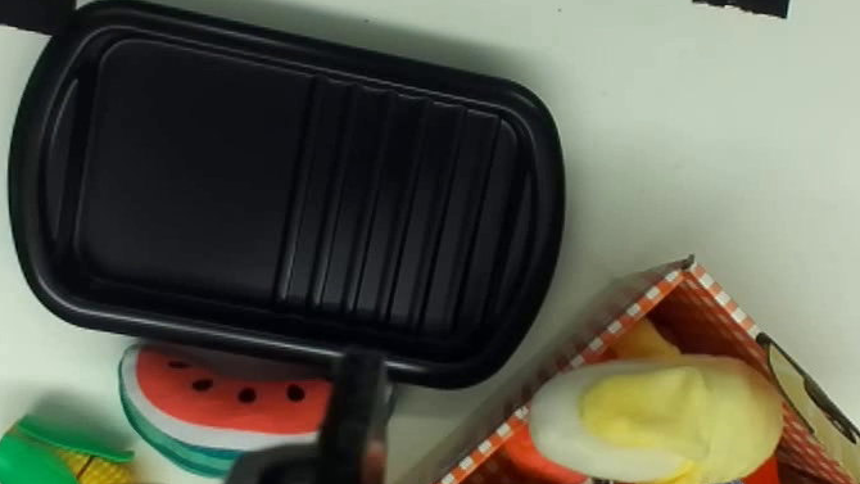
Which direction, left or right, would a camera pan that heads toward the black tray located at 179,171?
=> Left
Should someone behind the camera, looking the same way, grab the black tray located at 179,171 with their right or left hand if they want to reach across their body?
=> Right
